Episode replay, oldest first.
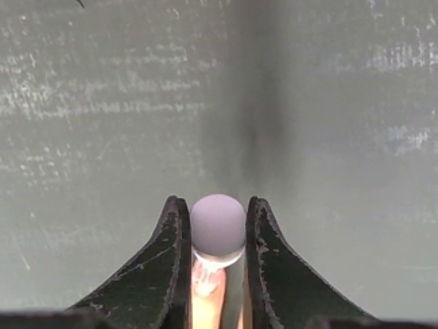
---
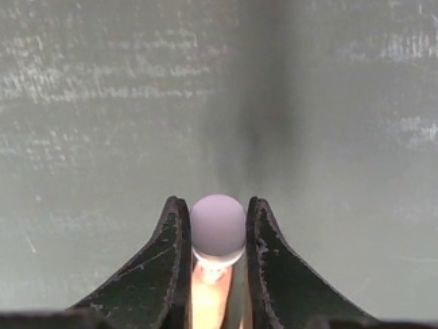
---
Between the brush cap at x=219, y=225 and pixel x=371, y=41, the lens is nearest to the brush cap at x=219, y=225.
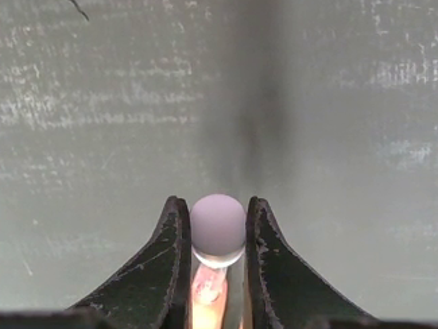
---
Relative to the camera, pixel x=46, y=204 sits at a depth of 0.191 metres.
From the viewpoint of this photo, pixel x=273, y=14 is 0.147 metres away.
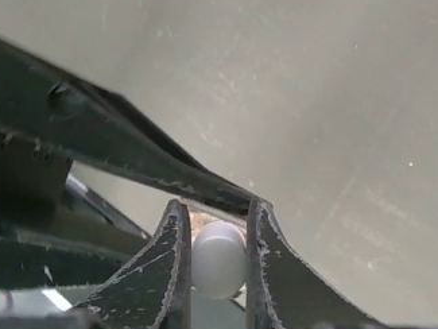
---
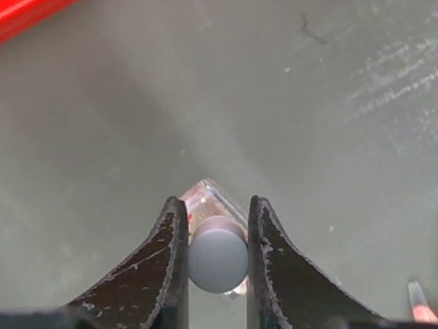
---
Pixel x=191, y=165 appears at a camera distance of 0.235 metres.
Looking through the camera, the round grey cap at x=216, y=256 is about 0.101 metres away.
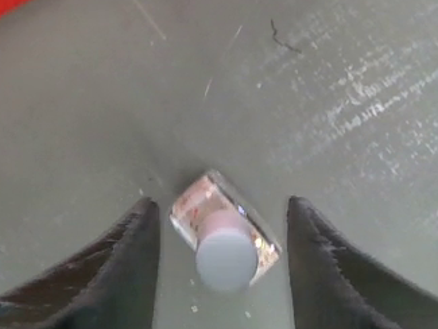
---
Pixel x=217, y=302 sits 0.199 metres from the camera.
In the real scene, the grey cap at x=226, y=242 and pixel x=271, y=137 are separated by 0.075 metres, point to point.
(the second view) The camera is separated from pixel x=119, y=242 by 0.197 metres.
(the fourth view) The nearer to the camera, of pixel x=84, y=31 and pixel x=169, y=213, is pixel x=169, y=213.
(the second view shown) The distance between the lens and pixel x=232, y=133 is 0.167 metres.
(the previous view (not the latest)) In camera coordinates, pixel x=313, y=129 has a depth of 0.226 metres.
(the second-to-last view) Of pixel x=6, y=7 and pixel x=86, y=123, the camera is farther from pixel x=86, y=123.
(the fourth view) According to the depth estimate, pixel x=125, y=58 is 0.542 metres from the camera.
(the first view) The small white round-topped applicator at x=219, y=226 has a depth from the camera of 0.119 metres.
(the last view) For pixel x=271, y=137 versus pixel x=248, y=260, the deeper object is pixel x=271, y=137.
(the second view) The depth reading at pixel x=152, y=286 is 0.087 metres.
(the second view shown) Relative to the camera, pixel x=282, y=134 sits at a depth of 0.165 metres.
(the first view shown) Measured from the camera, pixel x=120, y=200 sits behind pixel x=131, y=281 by 0.097 metres.
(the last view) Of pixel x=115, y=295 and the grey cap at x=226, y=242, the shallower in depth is pixel x=115, y=295.
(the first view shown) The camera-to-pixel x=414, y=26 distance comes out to 0.145 metres.
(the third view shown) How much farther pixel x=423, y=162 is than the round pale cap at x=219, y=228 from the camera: 0.045 metres.
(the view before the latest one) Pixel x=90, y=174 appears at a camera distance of 0.241 metres.
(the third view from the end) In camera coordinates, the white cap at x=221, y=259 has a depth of 0.136 metres.
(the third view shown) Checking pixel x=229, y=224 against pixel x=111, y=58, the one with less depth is pixel x=229, y=224.
